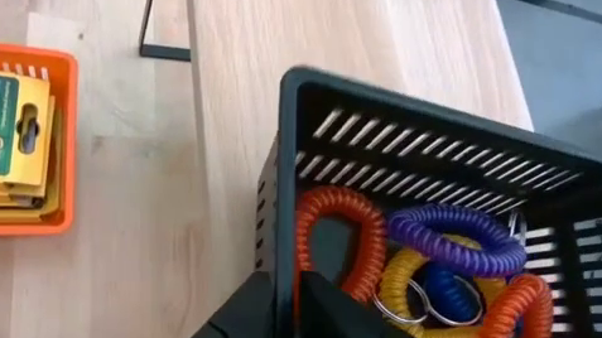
Compared with the orange tray at pixel (x=48, y=64), the purple coil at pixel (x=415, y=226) sits to the right in the photo.
toward the purple coil, the camera-relative depth direction for the orange tray at pixel (x=48, y=64): closer
Vertical direction in the photo, the orange tray at pixel (x=48, y=64) to the purple coil: down.
